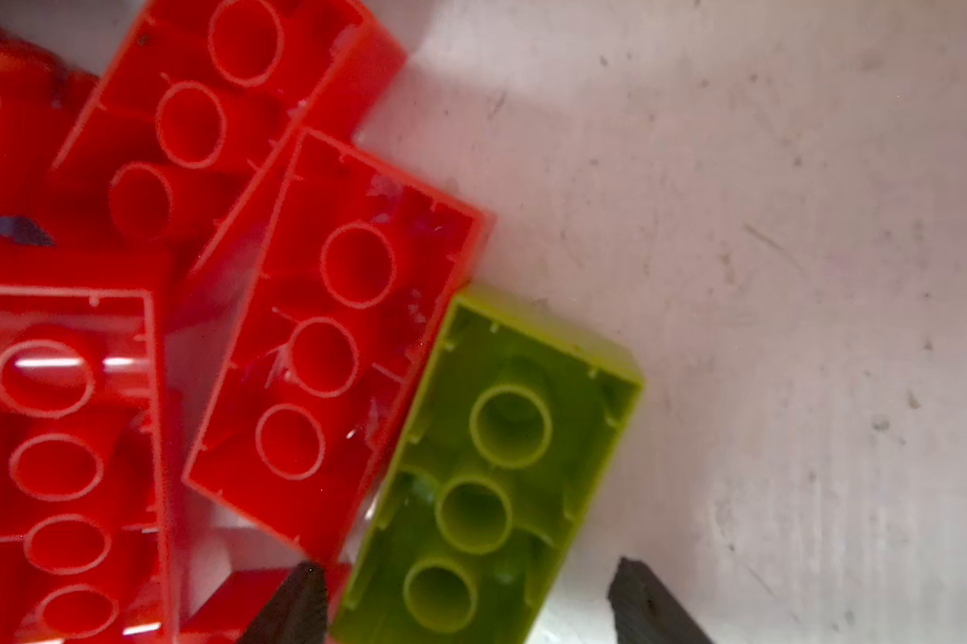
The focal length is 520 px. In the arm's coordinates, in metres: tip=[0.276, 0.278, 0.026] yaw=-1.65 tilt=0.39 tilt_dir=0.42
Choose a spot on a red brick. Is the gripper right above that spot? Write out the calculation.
Red brick: pixel (337, 330)
Where the gripper would land: (476, 592)
Error right in the picture ~ -0.027 m
Error up in the picture ~ 0.044 m
Picture right, in the arm's axes = (cos(yaw), sin(yaw)) = (cos(-1.65), sin(-1.65)) = (-0.079, -0.997)
Picture up, in the arm's axes = (-sin(yaw), cos(yaw)) = (0.997, -0.079)
Move = error right * picture right + error up * picture up = -0.027 * (-0.079, -0.997) + 0.044 * (0.997, -0.079) = (0.046, 0.023) m
Target = tip + move = (0.276, 0.278) + (0.046, 0.023) = (0.322, 0.301) m
Length of the move = sqrt(0.046**2 + 0.023**2) = 0.051 m
Lined up (within 0.02 m)? 0.051 >= 0.02, so no
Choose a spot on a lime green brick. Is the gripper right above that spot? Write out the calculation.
Lime green brick: pixel (491, 499)
Where the gripper would land: (476, 592)
Error right in the picture ~ 0.002 m
Error up in the picture ~ 0.015 m
Picture right, in the arm's axes = (cos(yaw), sin(yaw)) = (cos(-1.65), sin(-1.65)) = (-0.079, -0.997)
Picture up, in the arm's axes = (-sin(yaw), cos(yaw)) = (0.997, -0.079)
Move = error right * picture right + error up * picture up = 0.002 * (-0.079, -0.997) + 0.015 * (0.997, -0.079) = (0.015, -0.003) m
Target = tip + move = (0.276, 0.278) + (0.015, -0.003) = (0.291, 0.275) m
Length of the move = sqrt(0.015**2 + (-0.003)**2) = 0.015 m
Lined up (within 0.02 m)? 0.015 < 0.02, so yes
